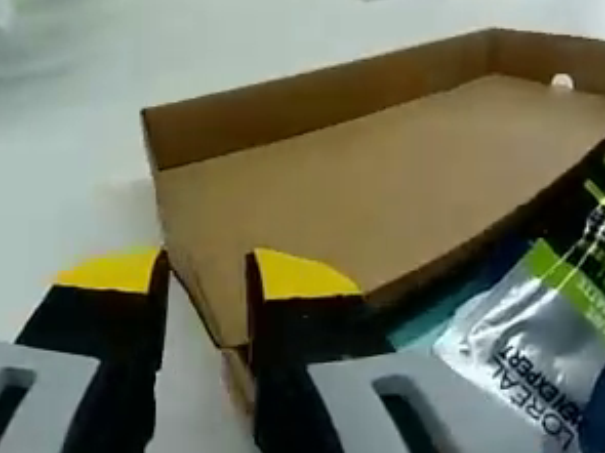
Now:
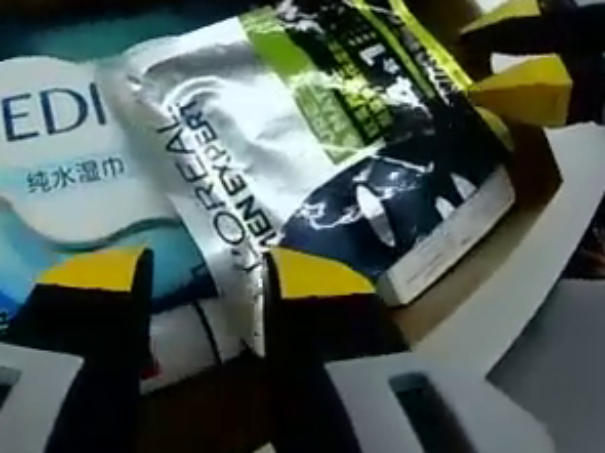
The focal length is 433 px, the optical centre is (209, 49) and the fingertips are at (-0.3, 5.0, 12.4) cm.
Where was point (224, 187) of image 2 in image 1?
[543, 398]
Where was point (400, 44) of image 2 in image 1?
out of view
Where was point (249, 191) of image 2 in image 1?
[560, 393]
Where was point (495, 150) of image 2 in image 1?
out of view
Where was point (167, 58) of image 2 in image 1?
[483, 320]
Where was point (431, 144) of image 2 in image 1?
out of view
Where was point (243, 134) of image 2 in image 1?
[548, 354]
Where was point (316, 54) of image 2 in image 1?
[583, 263]
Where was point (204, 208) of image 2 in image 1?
[533, 418]
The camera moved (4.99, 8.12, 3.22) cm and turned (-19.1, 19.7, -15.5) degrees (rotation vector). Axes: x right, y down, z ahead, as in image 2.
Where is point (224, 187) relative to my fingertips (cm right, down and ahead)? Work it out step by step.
Same point in image 1: (543, 398)
Lens distortion: too large to triangulate
Estimated depth ≈ 13.7 cm
Right of the camera = (x - centre x) * depth / focal length = (224 - 209) * 13.7 / 433 = 0.5 cm
Down from the camera = (y - centre y) * depth / focal length = (187 - 49) * 13.7 / 433 = 4.4 cm
From the fingertips = (right, down, depth) - fingertips = (0.5, 4.4, 13.7) - (-0.3, 5.0, 12.4) = (0.8, -0.6, 1.3) cm
Would the fingertips close on that exact spot? maybe
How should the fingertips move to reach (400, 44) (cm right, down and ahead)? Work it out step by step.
Same point in image 1: out of view, so can't triangulate
Estimated depth ≈ 19.4 cm
Right of the camera ≈ 9.2 cm
Down from the camera ≈ -0.3 cm
From the fingertips = (right, down, depth) - fingertips = (9.2, -0.3, 19.4) - (-0.3, 5.0, 12.4) = (9.5, -5.3, 7.0) cm
Would the fingertips close on that exact spot? no
